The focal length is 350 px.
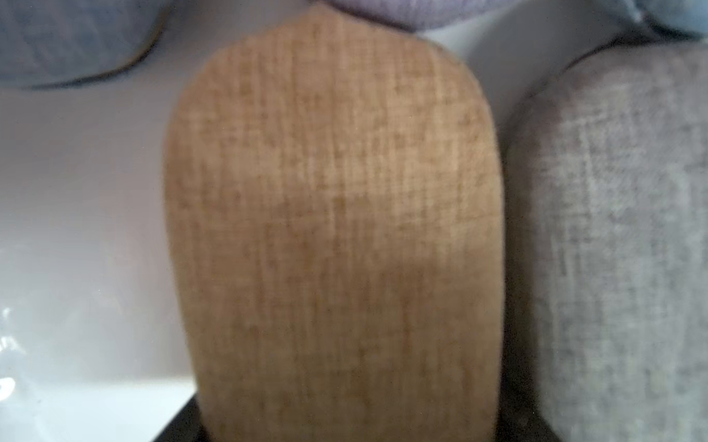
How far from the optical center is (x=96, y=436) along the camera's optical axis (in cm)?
11.7

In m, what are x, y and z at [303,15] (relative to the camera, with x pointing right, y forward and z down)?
(-0.008, 0.056, -0.032)

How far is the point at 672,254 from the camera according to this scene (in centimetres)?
6.7

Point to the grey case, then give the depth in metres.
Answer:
[650,252], 0.067 metres

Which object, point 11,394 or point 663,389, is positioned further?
point 11,394

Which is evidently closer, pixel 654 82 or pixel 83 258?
pixel 654 82

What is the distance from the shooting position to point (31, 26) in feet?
0.166

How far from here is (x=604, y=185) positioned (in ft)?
0.213

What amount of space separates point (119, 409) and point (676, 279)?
0.487 feet

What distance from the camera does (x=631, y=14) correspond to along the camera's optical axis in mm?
64

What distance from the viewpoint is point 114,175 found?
87 mm

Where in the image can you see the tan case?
(337,226)

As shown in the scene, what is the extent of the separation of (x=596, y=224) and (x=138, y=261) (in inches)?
4.31

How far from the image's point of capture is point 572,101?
0.064m

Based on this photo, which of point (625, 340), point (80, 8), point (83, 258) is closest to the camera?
point (80, 8)

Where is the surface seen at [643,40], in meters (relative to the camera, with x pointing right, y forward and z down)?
(0.059, 0.069, -0.035)

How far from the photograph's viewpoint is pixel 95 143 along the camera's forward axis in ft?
0.272

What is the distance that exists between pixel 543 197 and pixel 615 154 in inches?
0.54

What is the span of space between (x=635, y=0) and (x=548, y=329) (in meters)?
0.061
